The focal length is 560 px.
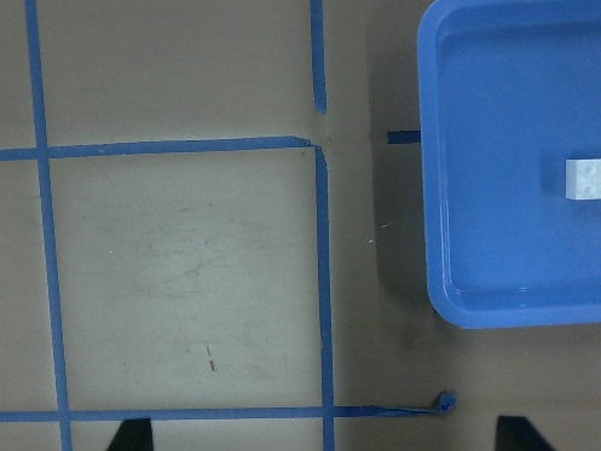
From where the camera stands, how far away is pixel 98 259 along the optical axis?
48.9 cm

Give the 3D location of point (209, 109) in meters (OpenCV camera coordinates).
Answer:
(-0.077, -0.098, 0.472)

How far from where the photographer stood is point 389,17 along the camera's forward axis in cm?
46.0

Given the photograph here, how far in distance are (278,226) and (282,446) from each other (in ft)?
0.65

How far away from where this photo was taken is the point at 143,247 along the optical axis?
1.596 ft

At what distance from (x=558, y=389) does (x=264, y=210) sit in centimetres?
29.8

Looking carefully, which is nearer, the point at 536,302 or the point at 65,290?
the point at 536,302

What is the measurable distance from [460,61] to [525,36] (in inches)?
2.16

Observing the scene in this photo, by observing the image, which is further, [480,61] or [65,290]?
[65,290]

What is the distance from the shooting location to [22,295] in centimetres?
49.4

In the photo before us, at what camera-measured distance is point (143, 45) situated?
46.7 cm

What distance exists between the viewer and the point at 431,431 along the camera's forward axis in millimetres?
500

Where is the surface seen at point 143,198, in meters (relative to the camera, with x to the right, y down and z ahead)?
(-0.136, -0.023, 0.482)

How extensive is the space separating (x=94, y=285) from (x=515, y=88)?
39.5 cm

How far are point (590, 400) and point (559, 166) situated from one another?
206 mm

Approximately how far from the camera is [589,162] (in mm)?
450

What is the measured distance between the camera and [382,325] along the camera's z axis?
1.607 feet

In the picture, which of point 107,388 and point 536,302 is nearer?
point 536,302

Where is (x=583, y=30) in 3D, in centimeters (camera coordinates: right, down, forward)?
(22.8, -15.7, 45.7)

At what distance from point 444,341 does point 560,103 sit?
22.0cm

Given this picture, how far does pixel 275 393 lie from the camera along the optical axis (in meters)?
0.50
